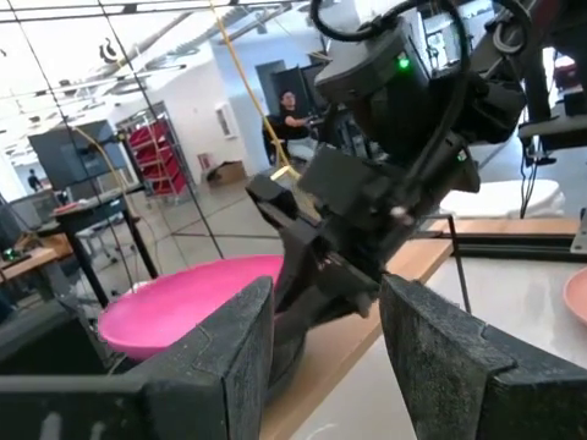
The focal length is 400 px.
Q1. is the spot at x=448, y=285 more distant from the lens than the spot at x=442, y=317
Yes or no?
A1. Yes

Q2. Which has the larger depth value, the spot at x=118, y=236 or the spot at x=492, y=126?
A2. Looks like the spot at x=118, y=236.

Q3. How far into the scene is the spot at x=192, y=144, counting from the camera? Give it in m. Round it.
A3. The depth is 5.9 meters.

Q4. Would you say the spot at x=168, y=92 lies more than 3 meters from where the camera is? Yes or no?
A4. Yes

